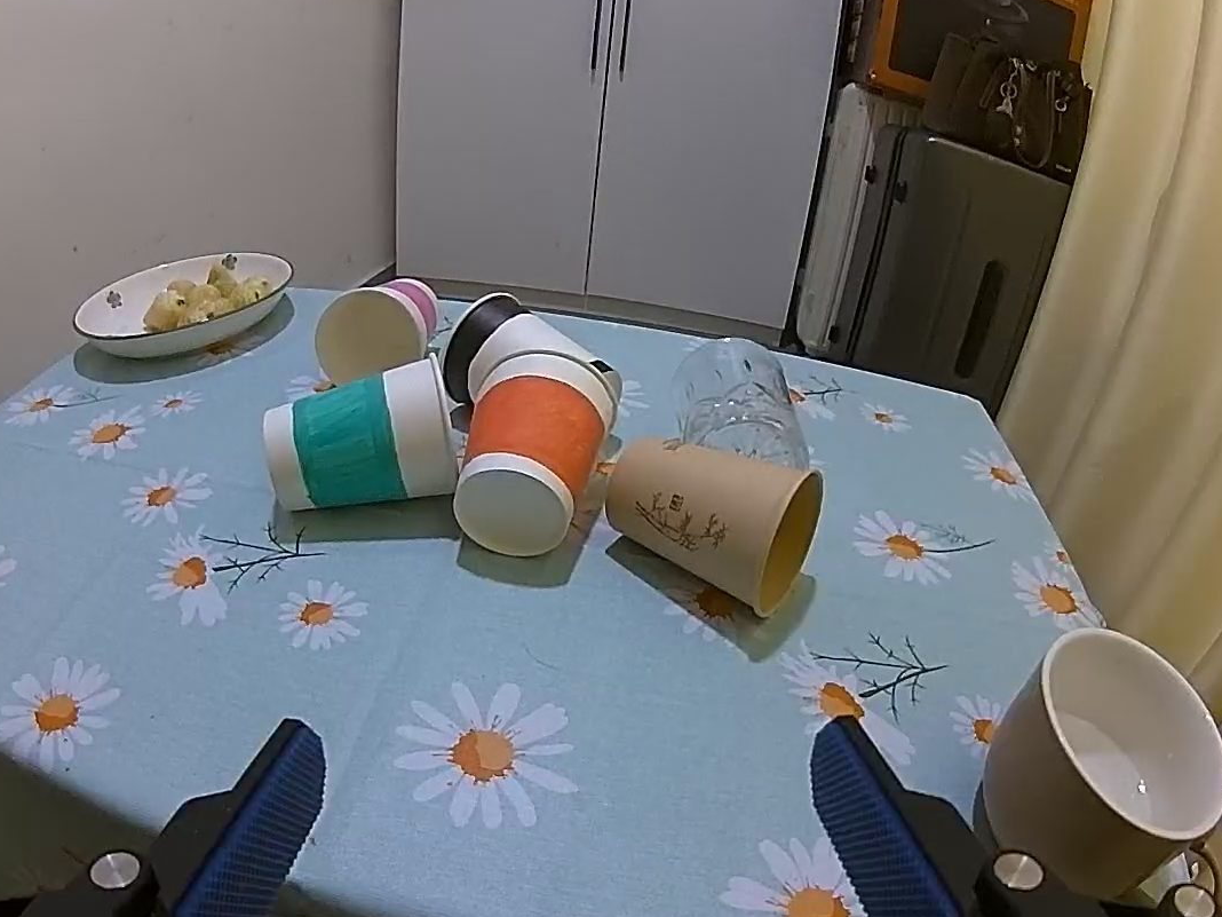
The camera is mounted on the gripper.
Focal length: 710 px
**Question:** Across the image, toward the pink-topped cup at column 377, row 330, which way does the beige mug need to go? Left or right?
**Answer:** left

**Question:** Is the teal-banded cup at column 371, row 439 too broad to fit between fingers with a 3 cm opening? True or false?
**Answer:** true

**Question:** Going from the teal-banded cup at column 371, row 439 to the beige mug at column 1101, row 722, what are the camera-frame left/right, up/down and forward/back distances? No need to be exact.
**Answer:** 32 cm right, 13 cm down, 10 cm back

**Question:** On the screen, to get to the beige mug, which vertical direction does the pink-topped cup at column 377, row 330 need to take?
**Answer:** down

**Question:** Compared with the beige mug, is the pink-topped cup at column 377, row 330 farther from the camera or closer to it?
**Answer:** farther

